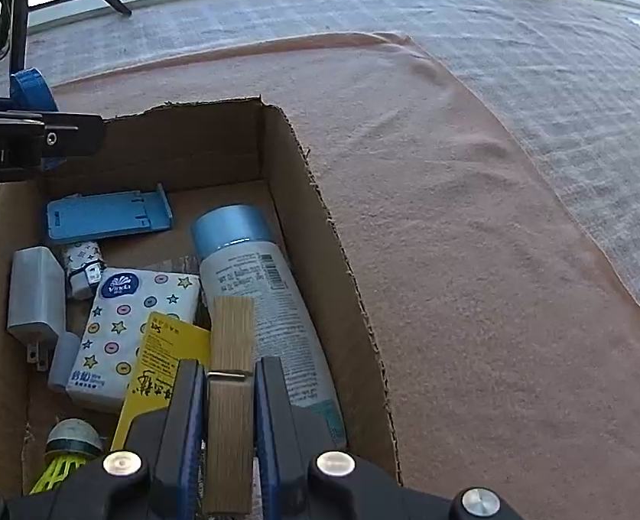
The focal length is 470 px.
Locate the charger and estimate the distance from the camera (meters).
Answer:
(37, 296), 0.205 meters

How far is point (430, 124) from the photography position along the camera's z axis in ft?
1.262

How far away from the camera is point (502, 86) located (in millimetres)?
452

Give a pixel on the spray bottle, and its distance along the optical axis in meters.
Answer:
[272, 303], 0.226 meters

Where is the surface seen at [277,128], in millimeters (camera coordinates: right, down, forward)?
(-24, -79, 277)

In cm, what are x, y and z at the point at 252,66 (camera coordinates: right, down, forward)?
(-5.9, -18.5, 42.3)

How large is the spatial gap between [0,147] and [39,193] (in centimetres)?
18.2

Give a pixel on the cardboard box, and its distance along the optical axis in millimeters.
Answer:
(313, 246), 241 millimeters

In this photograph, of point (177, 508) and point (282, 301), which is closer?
point (177, 508)

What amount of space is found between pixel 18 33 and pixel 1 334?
1.176 feet

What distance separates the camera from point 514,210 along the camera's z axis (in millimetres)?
331

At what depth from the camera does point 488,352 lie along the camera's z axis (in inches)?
10.20

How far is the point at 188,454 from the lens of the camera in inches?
3.09

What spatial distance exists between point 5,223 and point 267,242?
0.482ft

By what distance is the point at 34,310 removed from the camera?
0.201 metres

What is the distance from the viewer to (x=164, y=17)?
0.500 m

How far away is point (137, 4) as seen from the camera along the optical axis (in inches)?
20.29

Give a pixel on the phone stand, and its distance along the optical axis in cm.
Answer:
(106,218), 26.7 cm

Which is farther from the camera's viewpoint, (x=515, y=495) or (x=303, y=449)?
(x=515, y=495)

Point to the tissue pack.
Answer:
(130,333)

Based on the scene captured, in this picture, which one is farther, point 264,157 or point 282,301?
point 264,157

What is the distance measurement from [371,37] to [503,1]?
0.343 metres
